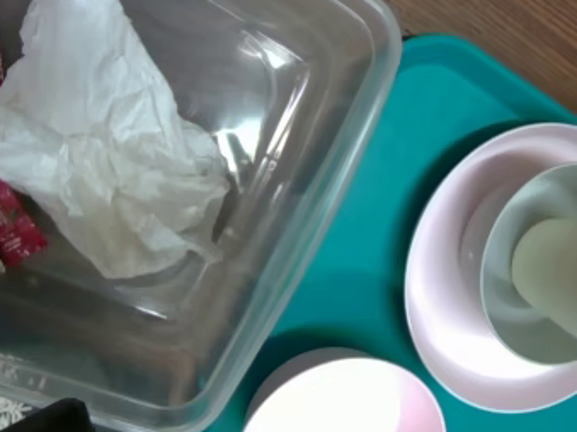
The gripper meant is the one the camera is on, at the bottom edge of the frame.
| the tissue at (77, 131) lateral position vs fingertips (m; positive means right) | -0.12 |
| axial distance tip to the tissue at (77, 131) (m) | 0.16 |
